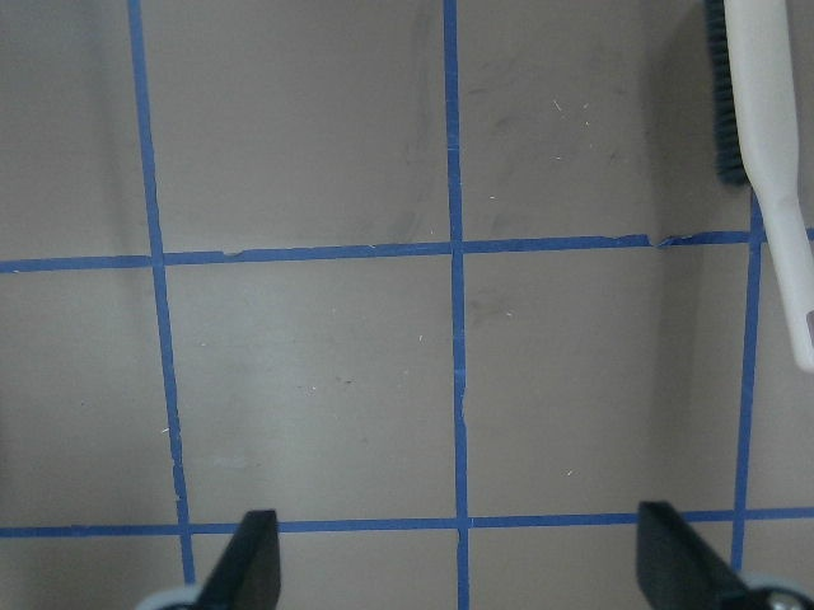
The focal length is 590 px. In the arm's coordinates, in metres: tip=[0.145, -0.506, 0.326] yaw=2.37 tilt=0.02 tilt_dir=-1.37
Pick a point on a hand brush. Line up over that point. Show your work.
Hand brush: pixel (770, 140)
Going straight down, the gripper lands at: (434, 340)
Offset right in the picture ≈ 0.230 m
Offset up in the picture ≈ 0.143 m
Picture right, in the arm's axes = (cos(yaw), sin(yaw)) = (cos(2.37), sin(2.37)) = (-0.717, 0.697)
Picture up, in the arm's axes = (-sin(yaw), cos(yaw)) = (-0.697, -0.717)
Move = offset right × picture right + offset up × picture up = 0.230 × (-0.717, 0.697) + 0.143 × (-0.697, -0.717) = (-0.265, 0.058) m
Goal = tip + move = (0.145, -0.506) + (-0.265, 0.058) = (-0.120, -0.448) m
Distance to move = √((-0.265)² + 0.058²) = 0.271 m
Lined up already (within 0.02 m)? 0.271 ≥ 0.02, so no
